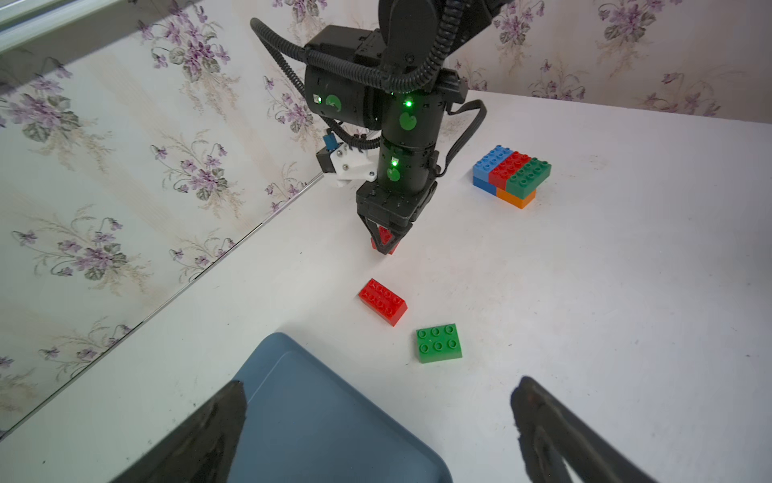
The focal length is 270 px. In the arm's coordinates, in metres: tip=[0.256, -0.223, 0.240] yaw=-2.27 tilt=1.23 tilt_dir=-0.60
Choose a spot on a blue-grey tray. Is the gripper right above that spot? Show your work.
Blue-grey tray: pixel (317, 418)
Spot straight below the gripper: (448, 462)
Offset right in the picture: about -0.144 m
Offset up in the picture: about 0.042 m
Picture right, in the arm's axes = (cos(yaw), sin(yaw)) = (cos(-2.27), sin(-2.27)) = (-0.644, -0.765)
Picture up, in the arm's axes = (-sin(yaw), cos(yaw)) = (0.765, -0.644)
Move = offset right * picture right + offset up * picture up = -0.144 * (-0.644, -0.765) + 0.042 * (0.765, -0.644) = (0.125, 0.083) m
New position = tip + move = (0.256, -0.223) + (0.125, 0.083) = (0.381, -0.140) m
Length of the move = sqrt(0.125^2 + 0.083^2) = 0.150 m
Lined up (within 0.02 m)? 0.150 >= 0.02, so no
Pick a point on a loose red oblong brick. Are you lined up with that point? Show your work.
Loose red oblong brick: pixel (382, 301)
Spot straight below the gripper: (448, 462)
Offset right in the picture: about -0.058 m
Offset up in the picture: about 0.160 m
Picture right, in the arm's axes = (cos(yaw), sin(yaw)) = (cos(-2.27), sin(-2.27)) = (-0.644, -0.765)
Picture up, in the arm's axes = (-sin(yaw), cos(yaw)) = (0.765, -0.644)
Move = offset right * picture right + offset up * picture up = -0.058 * (-0.644, -0.765) + 0.160 * (0.765, -0.644) = (0.160, -0.059) m
New position = tip + move = (0.256, -0.223) + (0.160, -0.059) = (0.416, -0.282) m
Length of the move = sqrt(0.160^2 + (-0.059)^2) = 0.171 m
Lined up (within 0.02 m)? 0.171 >= 0.02, so no
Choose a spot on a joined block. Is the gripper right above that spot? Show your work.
Joined block: pixel (509, 170)
Spot straight below the gripper: (448, 462)
Offset right in the picture: about 0.156 m
Offset up in the picture: about 0.329 m
Picture right, in the arm's axes = (cos(yaw), sin(yaw)) = (cos(-2.27), sin(-2.27)) = (-0.644, -0.765)
Picture up, in the arm's axes = (-sin(yaw), cos(yaw)) = (0.765, -0.644)
Move = offset right * picture right + offset up * picture up = 0.156 * (-0.644, -0.765) + 0.329 * (0.765, -0.644) = (0.151, -0.331) m
New position = tip + move = (0.256, -0.223) + (0.151, -0.331) = (0.407, -0.554) m
Length of the move = sqrt(0.151^2 + (-0.331)^2) = 0.364 m
Lined up (within 0.02 m)? 0.364 >= 0.02, so no
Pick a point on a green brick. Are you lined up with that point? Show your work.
Green brick: pixel (439, 342)
Spot straight below the gripper: (448, 462)
Offset right in the picture: about 0.010 m (measured in the arm's xy plane; from this camera angle, the point appears left of the landing spot)
Offset up in the picture: about 0.100 m
Picture right, in the arm's axes = (cos(yaw), sin(yaw)) = (cos(-2.27), sin(-2.27)) = (-0.644, -0.765)
Picture up, in the arm's axes = (-sin(yaw), cos(yaw)) = (0.765, -0.644)
Move = offset right * picture right + offset up * picture up = 0.010 * (-0.644, -0.765) + 0.100 * (0.765, -0.644) = (0.070, -0.072) m
New position = tip + move = (0.256, -0.223) + (0.070, -0.072) = (0.326, -0.295) m
Length of the move = sqrt(0.070^2 + (-0.072)^2) = 0.100 m
Lined up (within 0.02 m)? 0.100 >= 0.02, so no
